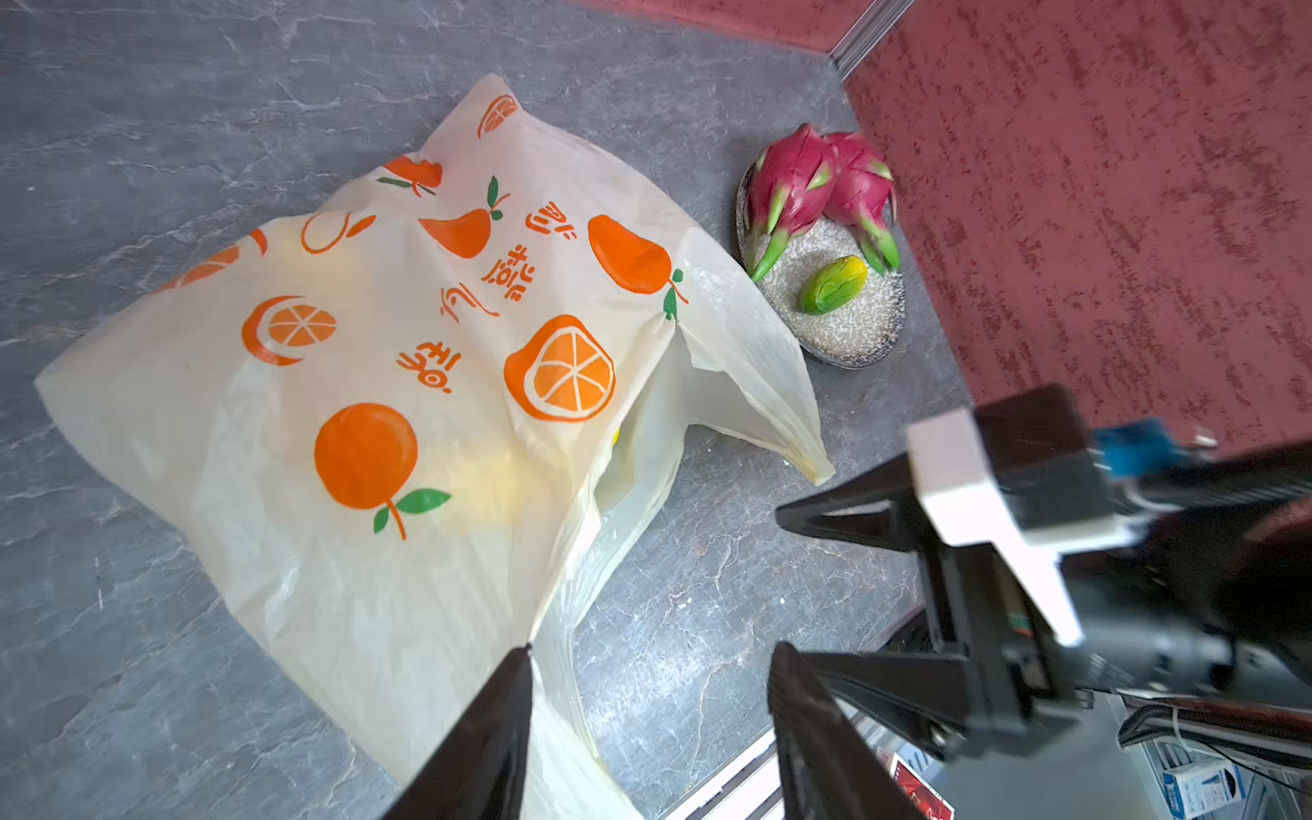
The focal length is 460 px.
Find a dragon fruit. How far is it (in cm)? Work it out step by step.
Position in the image: (795, 175)
Edges: (753, 175), (809, 229)
Span in the image = √((809 - 753)² + (229 - 175)²) = 78 px
Actual span ≈ 8.1 cm
Depth = focal length · actual span / span in the image = 460 · 8.1 / 78 = 47.8 cm
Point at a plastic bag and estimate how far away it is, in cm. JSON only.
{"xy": [362, 400], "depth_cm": 20.5}
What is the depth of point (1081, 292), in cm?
60.3
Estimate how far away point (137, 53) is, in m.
0.309
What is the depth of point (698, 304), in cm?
30.3
